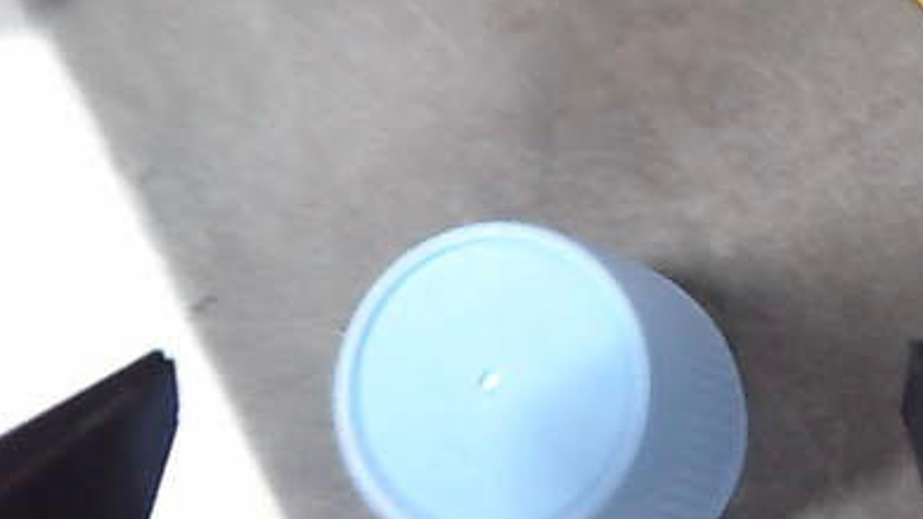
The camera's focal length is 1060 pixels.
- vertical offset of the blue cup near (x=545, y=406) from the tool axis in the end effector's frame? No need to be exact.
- down: 4 centimeters
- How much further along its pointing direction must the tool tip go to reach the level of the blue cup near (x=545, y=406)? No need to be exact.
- ~5 centimeters
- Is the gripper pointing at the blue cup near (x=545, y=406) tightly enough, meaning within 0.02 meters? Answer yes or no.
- no
